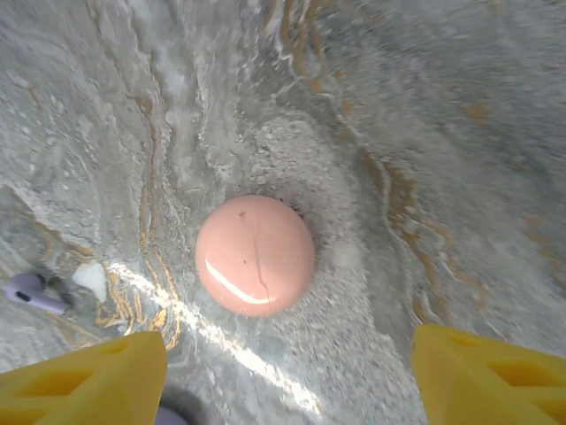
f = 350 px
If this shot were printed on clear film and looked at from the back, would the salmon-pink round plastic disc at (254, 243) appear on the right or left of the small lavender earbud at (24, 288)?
left
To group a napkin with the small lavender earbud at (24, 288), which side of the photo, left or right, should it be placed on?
left
